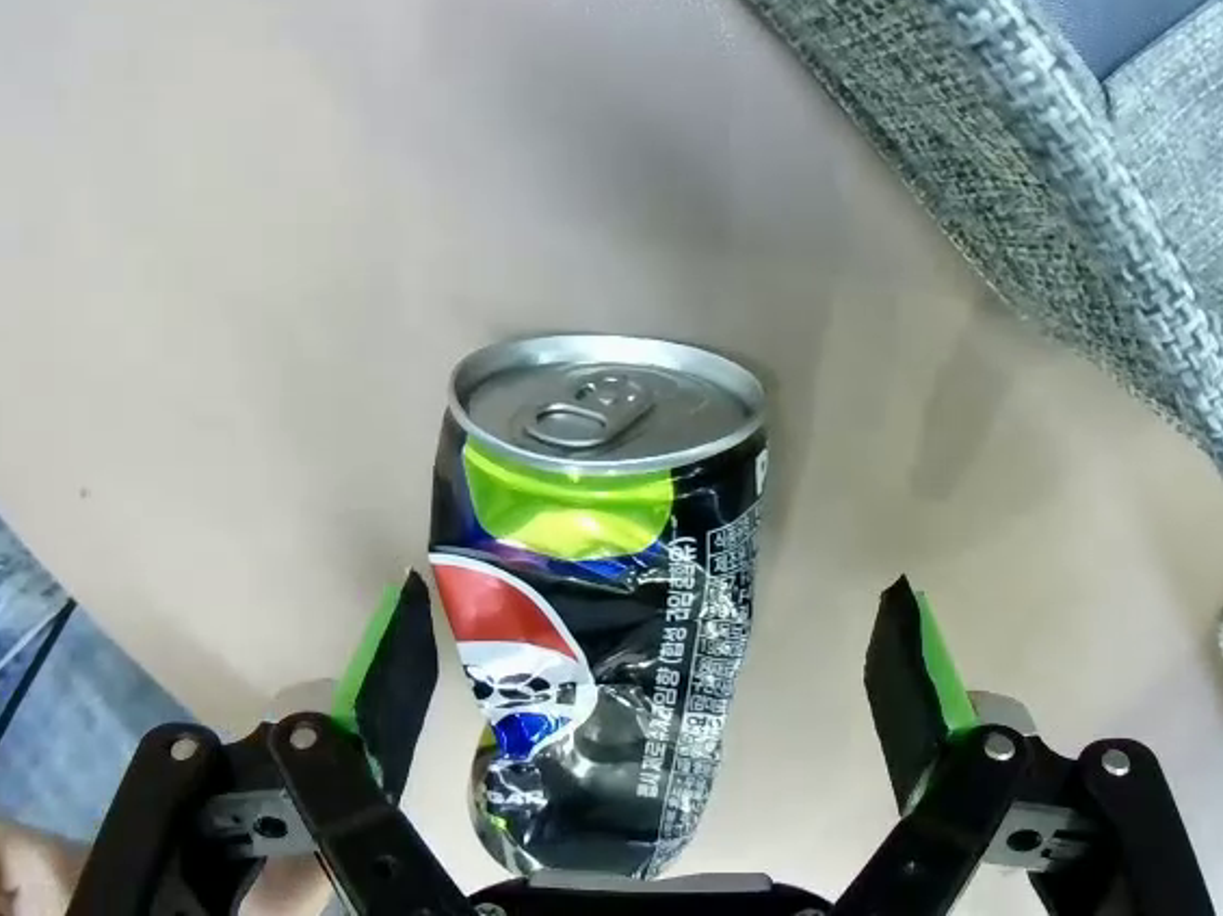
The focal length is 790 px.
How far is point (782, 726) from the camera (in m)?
0.180
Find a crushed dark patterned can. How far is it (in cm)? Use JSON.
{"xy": [605, 570], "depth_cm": 11.2}
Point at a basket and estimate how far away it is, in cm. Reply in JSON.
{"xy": [1042, 137], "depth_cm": 5.3}
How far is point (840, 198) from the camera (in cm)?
13.0
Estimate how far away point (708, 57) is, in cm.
12.4
